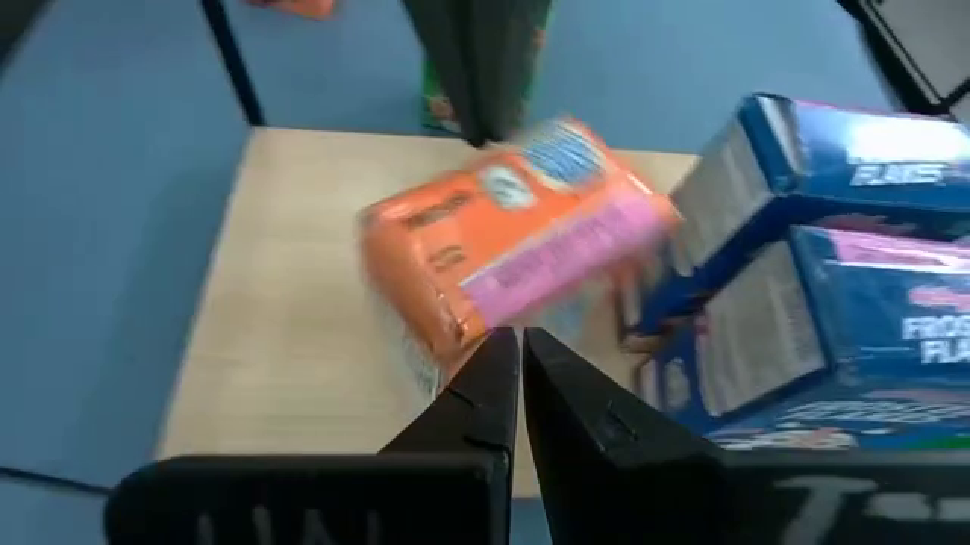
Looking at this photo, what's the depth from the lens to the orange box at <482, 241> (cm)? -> Approximately 11.2 cm
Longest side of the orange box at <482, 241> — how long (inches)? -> Approximately 2.7 in
